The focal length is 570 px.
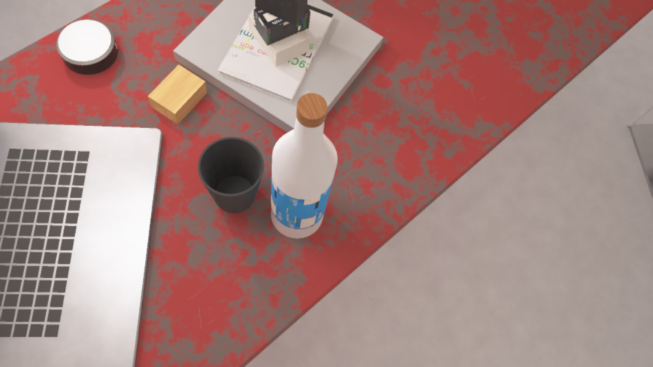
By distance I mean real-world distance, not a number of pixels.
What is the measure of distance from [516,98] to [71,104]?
708mm

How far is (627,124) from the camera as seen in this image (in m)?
2.091

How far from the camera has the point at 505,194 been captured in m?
1.928

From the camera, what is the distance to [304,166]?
63.0cm

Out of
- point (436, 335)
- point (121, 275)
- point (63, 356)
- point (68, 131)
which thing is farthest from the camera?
point (436, 335)

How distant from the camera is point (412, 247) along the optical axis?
182.1 cm

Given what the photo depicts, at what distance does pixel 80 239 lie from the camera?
77.9 cm

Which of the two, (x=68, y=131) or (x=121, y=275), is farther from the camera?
(x=68, y=131)

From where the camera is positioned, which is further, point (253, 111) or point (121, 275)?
point (253, 111)

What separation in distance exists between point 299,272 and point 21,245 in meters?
0.374

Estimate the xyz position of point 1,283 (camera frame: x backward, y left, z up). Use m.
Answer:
(-0.745, 0.422, -0.130)

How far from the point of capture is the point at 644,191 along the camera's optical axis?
1986 mm

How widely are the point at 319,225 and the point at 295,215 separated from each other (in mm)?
94

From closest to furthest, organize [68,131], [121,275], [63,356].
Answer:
[63,356] < [121,275] < [68,131]

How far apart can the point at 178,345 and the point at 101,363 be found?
0.309ft

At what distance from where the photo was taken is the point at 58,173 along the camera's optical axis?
0.813 meters

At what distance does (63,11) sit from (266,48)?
4.912ft

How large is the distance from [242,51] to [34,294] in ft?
1.495

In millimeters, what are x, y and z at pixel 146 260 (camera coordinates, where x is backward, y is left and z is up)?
(-777, 244, -104)

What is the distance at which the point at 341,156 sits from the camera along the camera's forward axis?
34.68 inches

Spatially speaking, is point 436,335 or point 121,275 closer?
point 121,275

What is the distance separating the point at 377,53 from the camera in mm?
965

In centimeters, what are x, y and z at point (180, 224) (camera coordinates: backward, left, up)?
(-81.3, 20.7, -5.8)
